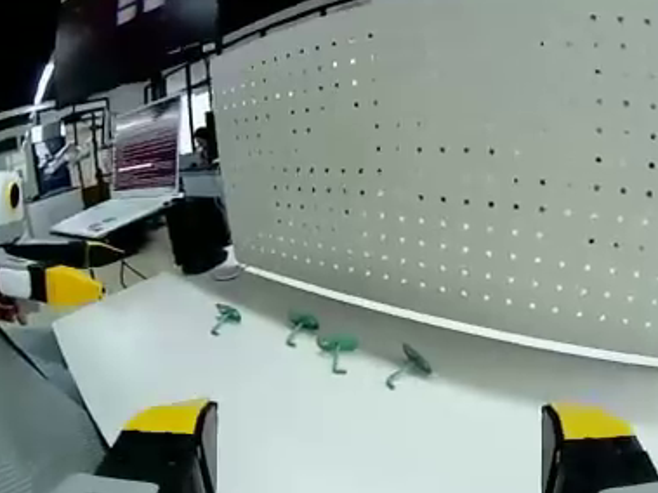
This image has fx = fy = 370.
Query: What is the distance between the camera and point (x=155, y=197)? I need it in inches. Answer in JSON.
Result: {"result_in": 32.9}
Query: How far back from the lens is point (x=169, y=117)? I need it in inches. Answer in JSON.
Result: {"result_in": 31.5}
Query: Point (x=334, y=330) is less than 25 inches from camera, true? Answer in JSON.
Result: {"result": true}
Query: What's the z-distance of point (x=141, y=320) from the camera? I need it in inches. Answer in JSON.
Result: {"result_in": 19.5}
Query: Calculate the distance from point (x=160, y=207) to point (x=155, y=197). I need it in inches. Answer in JSON.
Result: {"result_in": 4.2}
Query: Is point (x=160, y=207) further away from the camera than point (x=519, y=177)? Answer in JSON.
Result: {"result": true}
